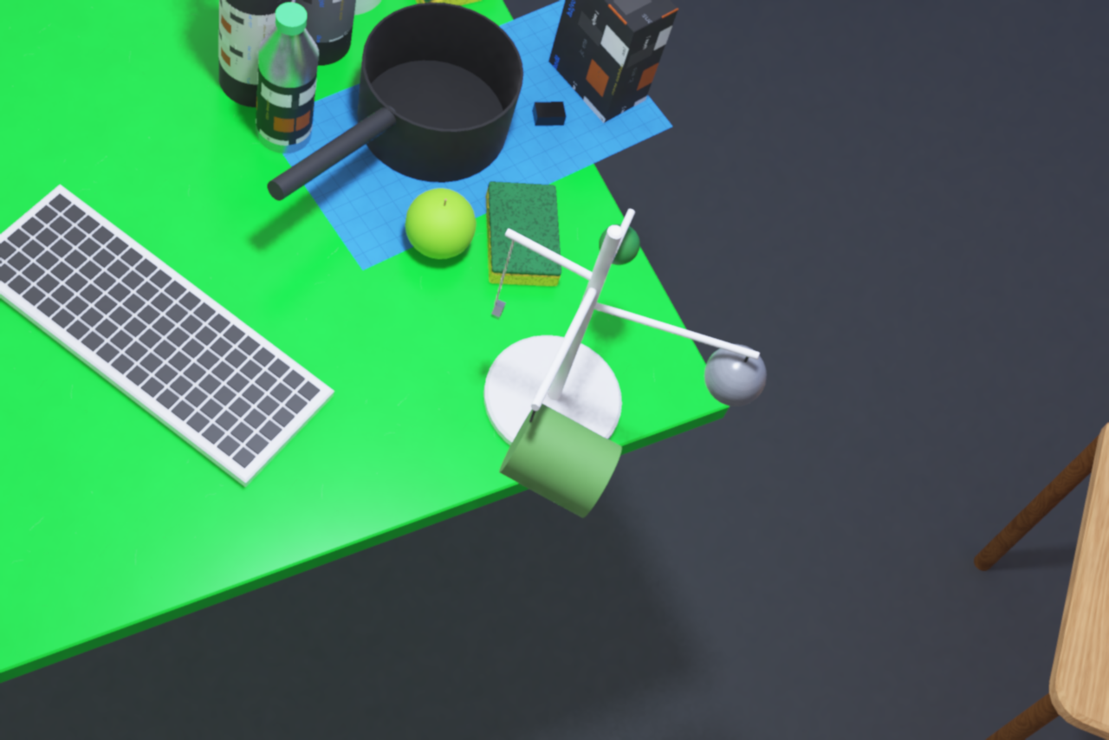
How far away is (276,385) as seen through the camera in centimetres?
164.7

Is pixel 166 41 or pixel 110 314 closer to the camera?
pixel 110 314

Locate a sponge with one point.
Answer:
(528, 220)

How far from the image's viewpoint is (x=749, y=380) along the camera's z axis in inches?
59.97

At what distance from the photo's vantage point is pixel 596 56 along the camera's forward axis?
6.025 ft

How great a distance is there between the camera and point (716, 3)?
302.1 centimetres

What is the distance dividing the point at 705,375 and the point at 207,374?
19.00 inches

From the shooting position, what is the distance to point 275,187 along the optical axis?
1633mm

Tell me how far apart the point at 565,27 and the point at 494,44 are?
8.5 centimetres

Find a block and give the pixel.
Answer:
(548, 113)

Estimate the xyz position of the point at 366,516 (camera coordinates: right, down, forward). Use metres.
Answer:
(-0.179, 0.139, 1.617)

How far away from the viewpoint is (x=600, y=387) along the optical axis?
171.3 cm

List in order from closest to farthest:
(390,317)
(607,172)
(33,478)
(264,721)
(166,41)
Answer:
(33,478) < (390,317) < (166,41) < (264,721) < (607,172)

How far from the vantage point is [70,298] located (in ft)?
5.43

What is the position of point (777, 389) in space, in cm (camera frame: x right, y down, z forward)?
(34.9, 3.1, 265.5)

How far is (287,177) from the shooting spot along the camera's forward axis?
163.7cm

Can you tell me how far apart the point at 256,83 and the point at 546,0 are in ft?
4.12

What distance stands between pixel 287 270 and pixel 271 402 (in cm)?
16.2

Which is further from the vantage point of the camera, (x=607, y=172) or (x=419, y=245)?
(x=607, y=172)
